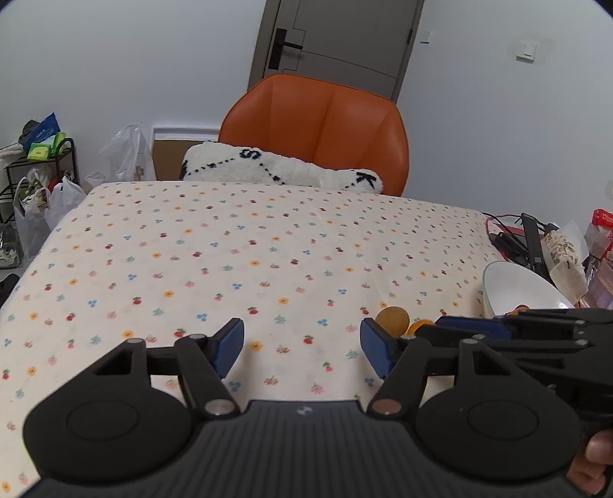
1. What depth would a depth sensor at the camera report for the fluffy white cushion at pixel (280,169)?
629 millimeters.
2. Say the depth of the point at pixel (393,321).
201 millimeters.
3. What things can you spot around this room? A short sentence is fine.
I can see a table with a patterned cover, a chair, a door, a white bowl, plastic bags, a small rack, some cables, a small round brown item and black gripper parts.
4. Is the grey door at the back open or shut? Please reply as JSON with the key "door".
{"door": "shut"}
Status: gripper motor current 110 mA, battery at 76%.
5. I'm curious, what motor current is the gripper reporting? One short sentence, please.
The gripper motor current is 110 mA.
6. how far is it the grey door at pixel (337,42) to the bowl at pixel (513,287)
1540 millimeters.
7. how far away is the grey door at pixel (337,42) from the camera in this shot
1232 millimeters.
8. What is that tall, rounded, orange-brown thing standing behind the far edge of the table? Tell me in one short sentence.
It is the back of a chair.
